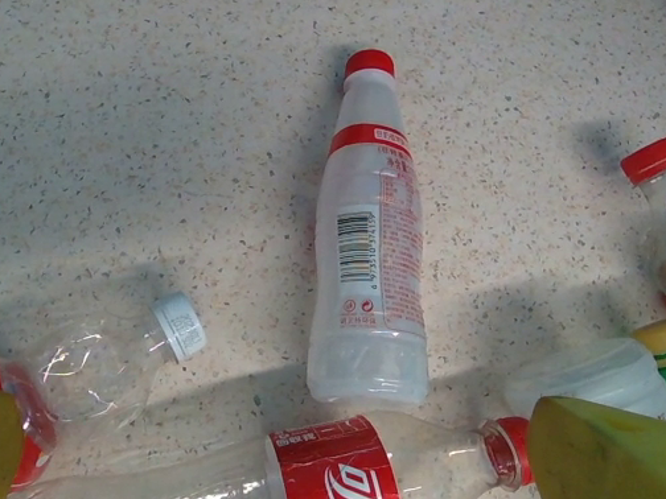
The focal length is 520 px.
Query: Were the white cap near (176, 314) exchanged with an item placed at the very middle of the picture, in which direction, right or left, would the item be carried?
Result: left
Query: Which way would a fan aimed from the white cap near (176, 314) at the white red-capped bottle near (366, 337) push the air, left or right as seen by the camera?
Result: right
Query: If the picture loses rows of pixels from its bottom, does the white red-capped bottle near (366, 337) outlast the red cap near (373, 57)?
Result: no
